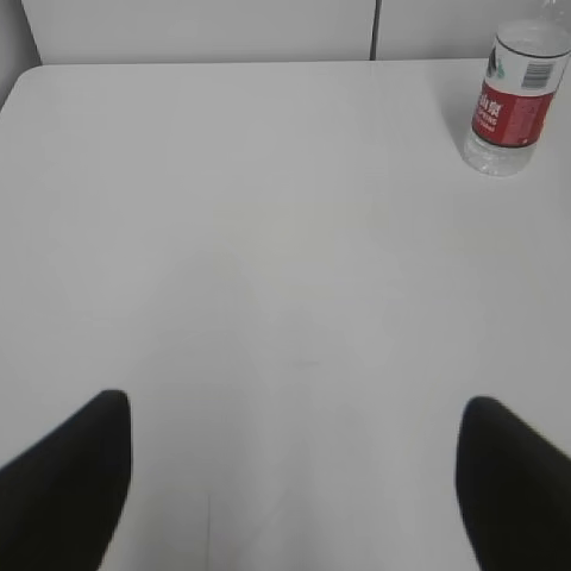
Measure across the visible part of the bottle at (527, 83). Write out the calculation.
Actual size ≈ 5.7 cm
Edge pixels: (487, 70), (554, 93)
Size in the image = √((554 - 487)² + (93 - 70)²) = 71 px
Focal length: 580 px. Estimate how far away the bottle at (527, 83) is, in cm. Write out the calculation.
Distance from the camera = focal length · actual size / size in the image = 580 · 5.7 / 71 = 46.6 cm
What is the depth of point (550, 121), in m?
0.608
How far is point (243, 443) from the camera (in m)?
0.367
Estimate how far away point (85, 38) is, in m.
0.689
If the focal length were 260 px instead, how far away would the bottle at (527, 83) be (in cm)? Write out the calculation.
Distance from the camera = focal length · actual size / size in the image = 260 · 5.7 / 71 = 20.9 cm
